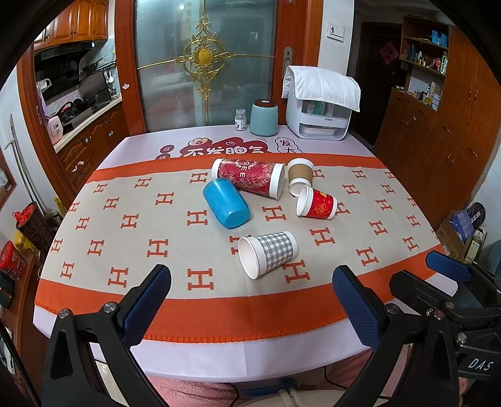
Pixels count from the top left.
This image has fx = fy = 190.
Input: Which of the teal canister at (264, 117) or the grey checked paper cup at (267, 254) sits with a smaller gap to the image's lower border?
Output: The grey checked paper cup
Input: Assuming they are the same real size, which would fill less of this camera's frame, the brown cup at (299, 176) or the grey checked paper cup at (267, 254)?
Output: The brown cup
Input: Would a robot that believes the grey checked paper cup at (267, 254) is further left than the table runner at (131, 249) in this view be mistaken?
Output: Yes
